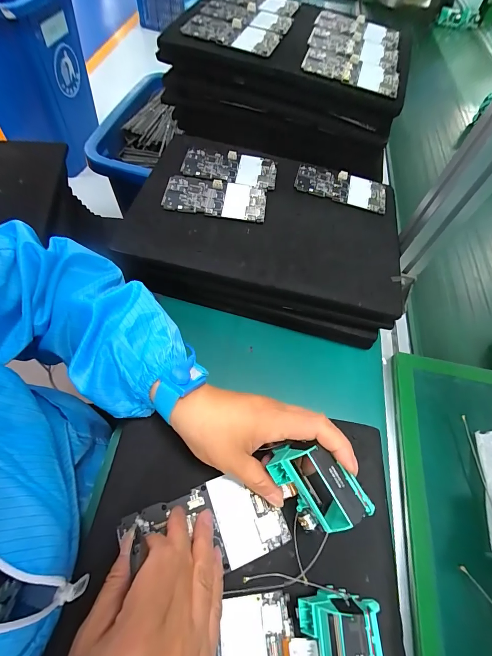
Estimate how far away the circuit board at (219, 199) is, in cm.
41.1
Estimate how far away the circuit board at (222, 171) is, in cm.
44.1
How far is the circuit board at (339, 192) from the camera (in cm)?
44.9
